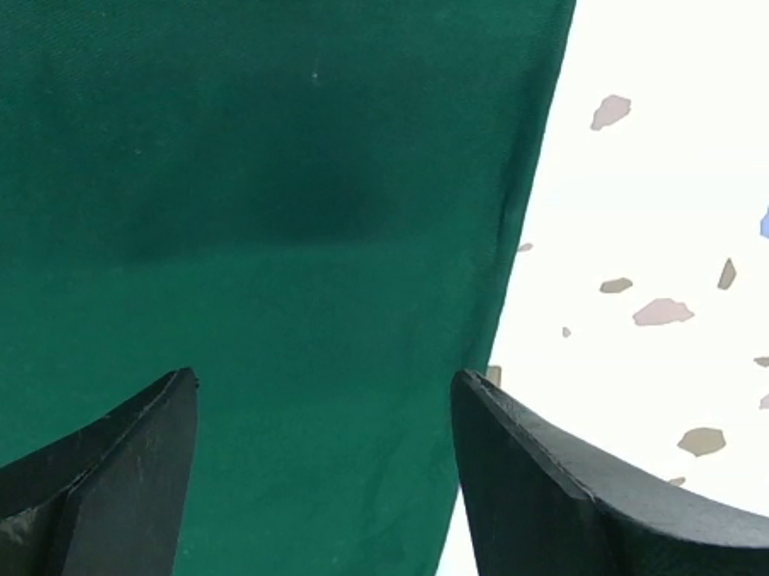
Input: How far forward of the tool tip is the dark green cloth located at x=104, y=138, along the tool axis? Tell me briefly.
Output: Looks like 2.1 in.
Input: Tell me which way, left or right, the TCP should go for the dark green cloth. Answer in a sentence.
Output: I'm going with left.
